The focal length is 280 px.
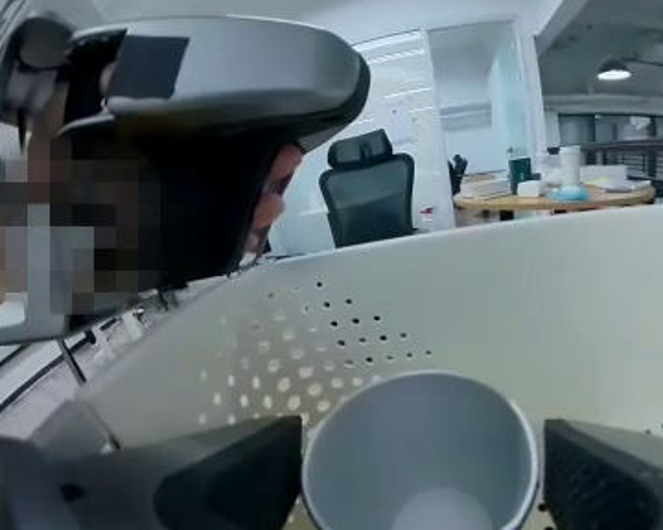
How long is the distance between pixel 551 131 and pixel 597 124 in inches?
40.98

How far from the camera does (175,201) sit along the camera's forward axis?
0.100 m

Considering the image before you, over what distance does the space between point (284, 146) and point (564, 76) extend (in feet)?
19.187

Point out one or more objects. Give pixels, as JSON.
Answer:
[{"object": "cup", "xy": [420, 470]}]

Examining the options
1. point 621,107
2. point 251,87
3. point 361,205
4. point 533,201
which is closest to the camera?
point 251,87

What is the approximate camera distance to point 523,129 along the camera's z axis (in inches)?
87.40

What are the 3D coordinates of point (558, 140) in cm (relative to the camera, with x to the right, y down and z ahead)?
(417.2, -256.7, 392.4)

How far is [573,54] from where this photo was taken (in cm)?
290.2

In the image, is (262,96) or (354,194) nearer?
(262,96)

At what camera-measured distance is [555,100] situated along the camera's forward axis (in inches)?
133.55

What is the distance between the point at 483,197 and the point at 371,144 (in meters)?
0.633

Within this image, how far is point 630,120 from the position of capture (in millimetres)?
3039

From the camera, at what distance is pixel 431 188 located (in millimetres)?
2691

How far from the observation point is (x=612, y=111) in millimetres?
3066

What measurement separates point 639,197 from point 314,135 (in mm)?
1200

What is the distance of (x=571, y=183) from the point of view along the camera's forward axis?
78.5 cm

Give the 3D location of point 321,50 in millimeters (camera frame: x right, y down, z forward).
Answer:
(-7, -64, 75)
